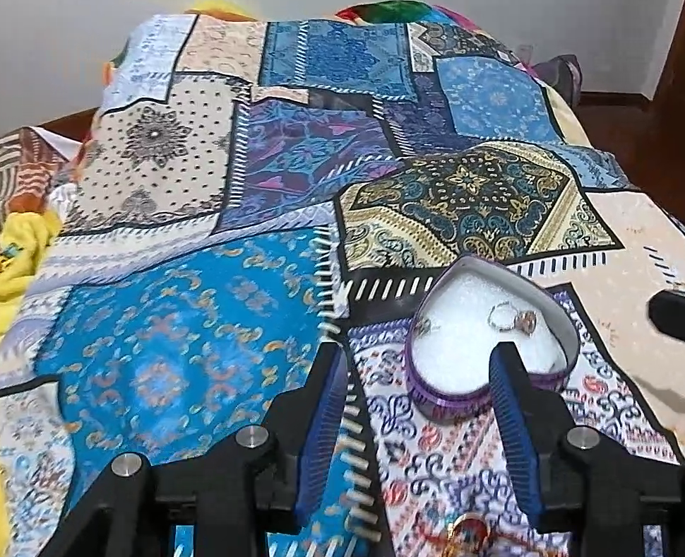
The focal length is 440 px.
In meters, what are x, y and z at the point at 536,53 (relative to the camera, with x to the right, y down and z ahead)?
(0.808, -0.973, 1.554)

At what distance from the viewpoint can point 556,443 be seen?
0.235 feet

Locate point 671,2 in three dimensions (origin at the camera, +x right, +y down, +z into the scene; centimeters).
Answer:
(155.4, -135.6, 133.9)

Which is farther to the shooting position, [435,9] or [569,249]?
[435,9]

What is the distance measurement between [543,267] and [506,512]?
188mm

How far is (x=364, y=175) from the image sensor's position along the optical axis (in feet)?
1.323

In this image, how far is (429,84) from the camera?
675 millimetres

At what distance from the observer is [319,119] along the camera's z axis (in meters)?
0.570

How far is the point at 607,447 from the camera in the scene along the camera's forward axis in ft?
0.215

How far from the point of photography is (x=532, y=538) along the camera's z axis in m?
0.179

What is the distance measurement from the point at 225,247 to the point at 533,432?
0.310 m

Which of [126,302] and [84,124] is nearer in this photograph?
[126,302]

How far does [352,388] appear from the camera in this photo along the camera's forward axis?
0.248 meters

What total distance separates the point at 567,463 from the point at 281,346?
0.769 feet

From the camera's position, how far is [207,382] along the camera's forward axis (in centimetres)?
27.0

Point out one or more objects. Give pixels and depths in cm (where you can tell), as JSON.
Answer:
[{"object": "purple heart-shaped tin", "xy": [490, 335]}, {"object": "patchwork bedspread", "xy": [193, 328], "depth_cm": 29.2}]

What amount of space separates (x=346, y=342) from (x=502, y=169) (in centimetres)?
22.7

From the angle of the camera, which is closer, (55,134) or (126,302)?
(126,302)
